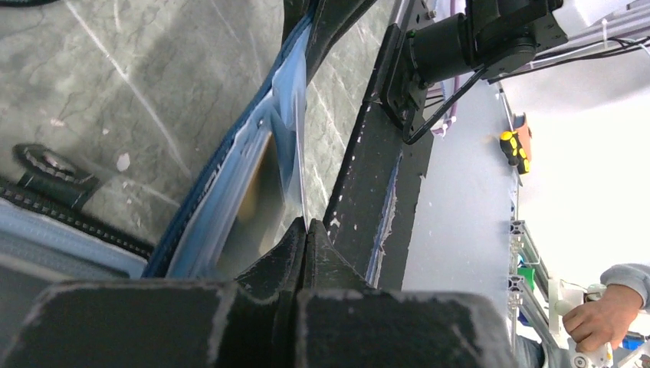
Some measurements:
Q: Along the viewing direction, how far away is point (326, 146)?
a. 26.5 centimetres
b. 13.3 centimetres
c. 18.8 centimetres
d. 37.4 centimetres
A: a. 26.5 centimetres
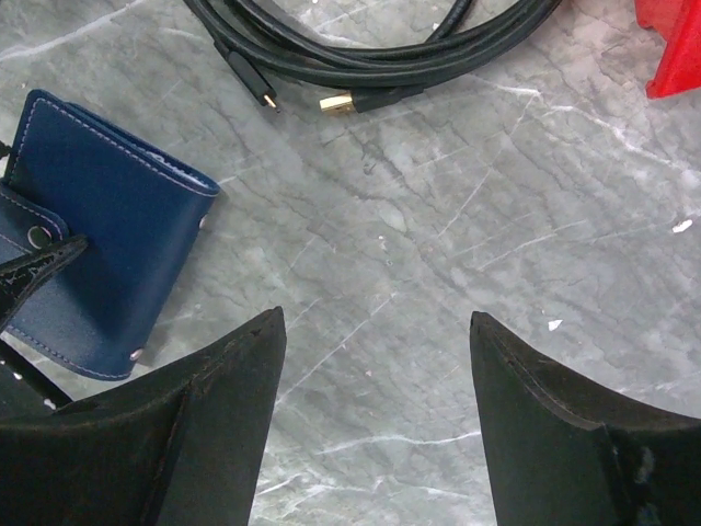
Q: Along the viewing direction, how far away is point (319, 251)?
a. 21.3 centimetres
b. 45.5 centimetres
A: a. 21.3 centimetres
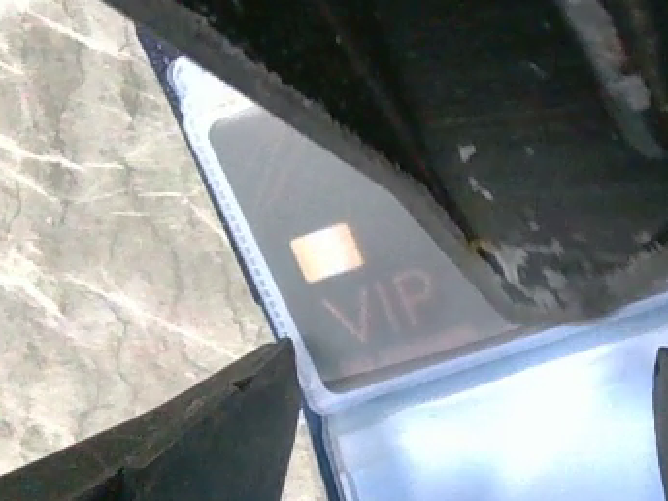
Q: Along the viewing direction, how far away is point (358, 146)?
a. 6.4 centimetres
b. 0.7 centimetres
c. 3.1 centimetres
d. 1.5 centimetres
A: a. 6.4 centimetres
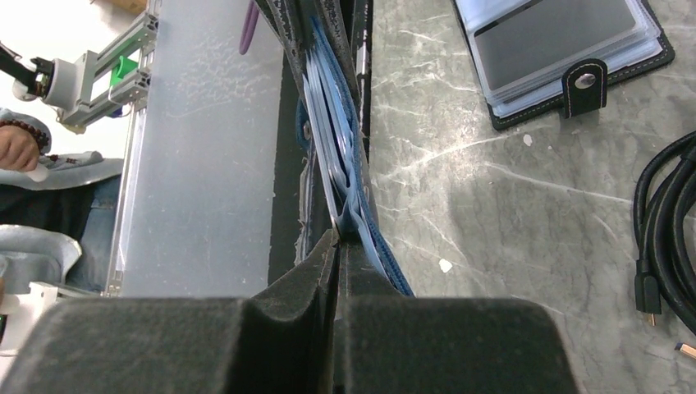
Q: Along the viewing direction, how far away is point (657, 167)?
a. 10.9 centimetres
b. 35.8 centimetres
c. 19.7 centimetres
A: c. 19.7 centimetres
